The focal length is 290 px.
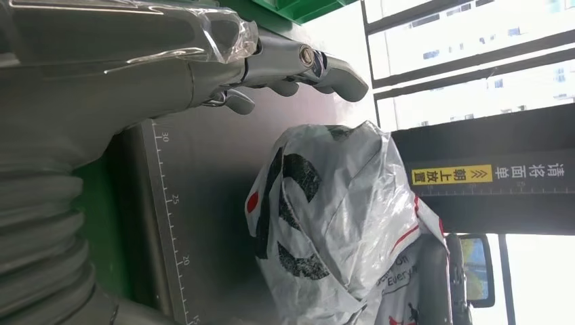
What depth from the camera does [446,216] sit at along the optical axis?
34.5 centimetres

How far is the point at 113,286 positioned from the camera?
193 mm
